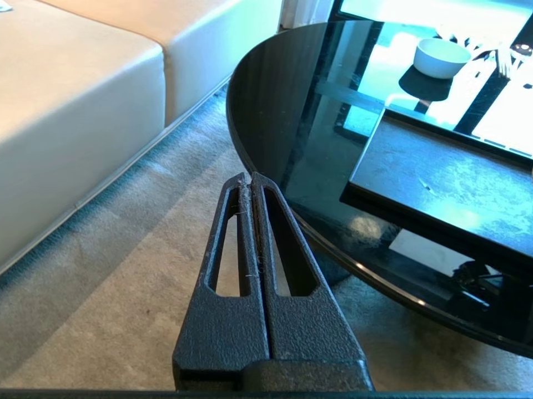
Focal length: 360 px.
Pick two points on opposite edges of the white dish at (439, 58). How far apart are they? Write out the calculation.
Physical size ≈ 10.0 cm
Edges: (415, 52), (463, 64)
Size in pixels = sqrt((463 - 415)^2 + (64 - 52)^2) = 49 px
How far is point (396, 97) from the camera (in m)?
0.73
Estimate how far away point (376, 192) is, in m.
0.53
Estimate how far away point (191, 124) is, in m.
1.38
